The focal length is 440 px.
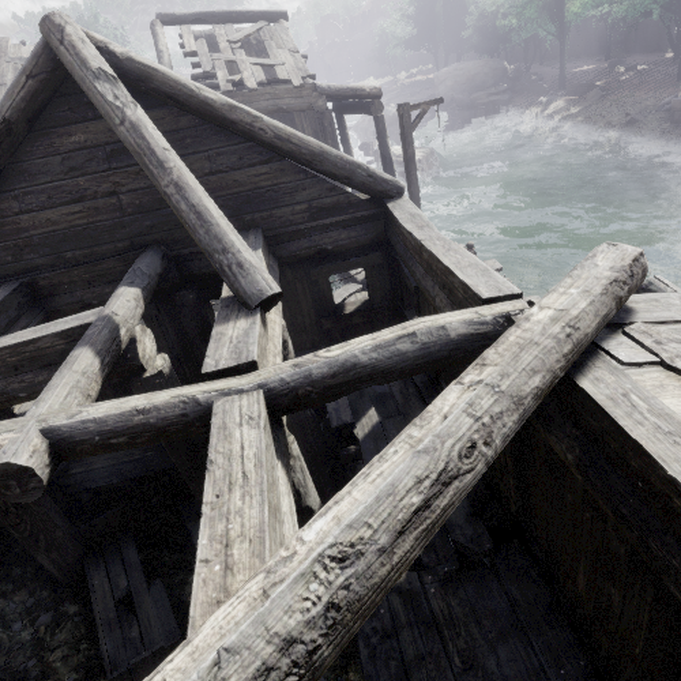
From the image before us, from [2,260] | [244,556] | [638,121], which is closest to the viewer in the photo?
[244,556]

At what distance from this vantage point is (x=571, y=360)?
2781 mm

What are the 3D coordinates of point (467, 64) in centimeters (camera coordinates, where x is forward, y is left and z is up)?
(4170, -1257, 2729)

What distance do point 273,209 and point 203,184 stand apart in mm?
1147

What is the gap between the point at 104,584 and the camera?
679cm

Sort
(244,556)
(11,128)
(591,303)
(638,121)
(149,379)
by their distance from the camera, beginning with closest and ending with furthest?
(244,556)
(591,303)
(149,379)
(11,128)
(638,121)

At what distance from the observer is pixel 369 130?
3920 centimetres

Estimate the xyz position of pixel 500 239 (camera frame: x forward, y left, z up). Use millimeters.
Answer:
(18665, -6914, 4428)

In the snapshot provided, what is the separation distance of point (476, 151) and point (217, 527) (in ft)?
112

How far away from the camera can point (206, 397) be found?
11.4ft

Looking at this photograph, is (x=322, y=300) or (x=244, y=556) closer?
(x=244, y=556)

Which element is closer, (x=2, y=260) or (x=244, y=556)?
(x=244, y=556)

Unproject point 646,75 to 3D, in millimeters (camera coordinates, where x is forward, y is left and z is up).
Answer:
(30549, -22015, 19130)

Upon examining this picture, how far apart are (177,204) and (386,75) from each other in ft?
277

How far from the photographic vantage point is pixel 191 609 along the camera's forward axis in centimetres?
212

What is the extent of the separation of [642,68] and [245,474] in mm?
45355

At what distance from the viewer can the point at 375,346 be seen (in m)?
3.52

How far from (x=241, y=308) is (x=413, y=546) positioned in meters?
3.27

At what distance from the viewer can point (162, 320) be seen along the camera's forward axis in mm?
7967

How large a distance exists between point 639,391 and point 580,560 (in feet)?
6.24

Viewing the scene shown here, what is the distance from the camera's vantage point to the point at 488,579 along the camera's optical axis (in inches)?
194

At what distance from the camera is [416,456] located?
2.13 metres

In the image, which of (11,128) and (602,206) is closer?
(11,128)
